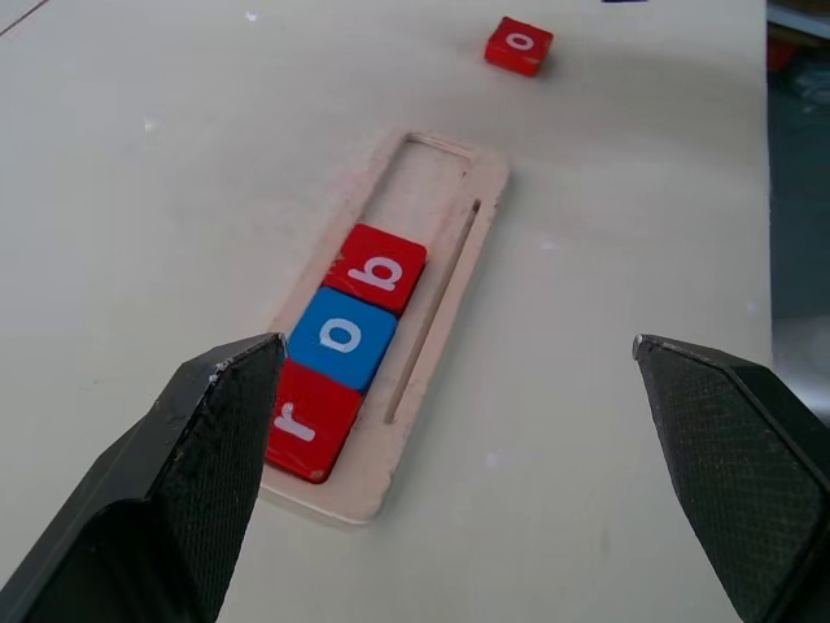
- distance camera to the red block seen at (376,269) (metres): 0.198
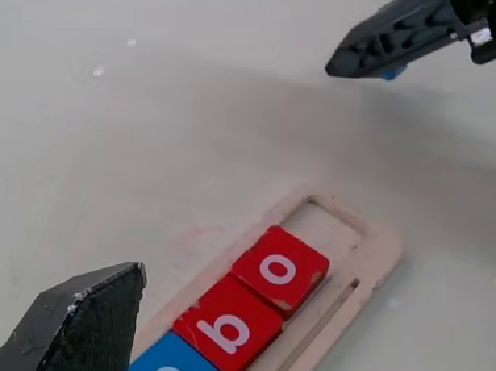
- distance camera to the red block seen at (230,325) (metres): 0.198
